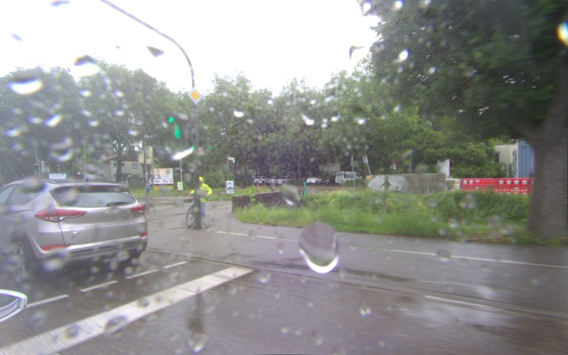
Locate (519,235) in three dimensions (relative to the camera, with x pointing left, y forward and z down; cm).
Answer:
(-499, 617, 107)

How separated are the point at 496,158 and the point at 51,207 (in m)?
34.6

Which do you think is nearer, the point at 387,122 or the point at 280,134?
the point at 387,122

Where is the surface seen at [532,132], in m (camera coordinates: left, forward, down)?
(-5.36, 6.29, -1.04)

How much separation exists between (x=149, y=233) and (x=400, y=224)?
5875 mm

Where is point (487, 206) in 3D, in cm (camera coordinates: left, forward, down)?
(-838, 1200, 92)

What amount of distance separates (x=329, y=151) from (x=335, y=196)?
35.7 metres

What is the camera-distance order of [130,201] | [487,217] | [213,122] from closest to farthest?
[130,201], [487,217], [213,122]

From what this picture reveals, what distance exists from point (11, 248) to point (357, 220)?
750 cm

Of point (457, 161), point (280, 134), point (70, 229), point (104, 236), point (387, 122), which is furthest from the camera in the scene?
point (280, 134)

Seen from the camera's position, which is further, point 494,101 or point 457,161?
point 457,161

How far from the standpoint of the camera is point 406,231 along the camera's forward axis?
7317mm

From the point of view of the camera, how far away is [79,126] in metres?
34.6

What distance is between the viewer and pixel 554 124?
5.79 meters

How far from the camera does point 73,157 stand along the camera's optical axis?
121 feet

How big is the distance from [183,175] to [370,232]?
112 feet

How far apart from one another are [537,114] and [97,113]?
4484 centimetres

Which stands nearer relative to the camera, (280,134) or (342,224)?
(342,224)

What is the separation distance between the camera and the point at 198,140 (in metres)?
9.11

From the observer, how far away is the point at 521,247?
5897 millimetres

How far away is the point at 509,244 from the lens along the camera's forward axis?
612 cm

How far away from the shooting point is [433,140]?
98.3 feet

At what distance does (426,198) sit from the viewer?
44.1ft
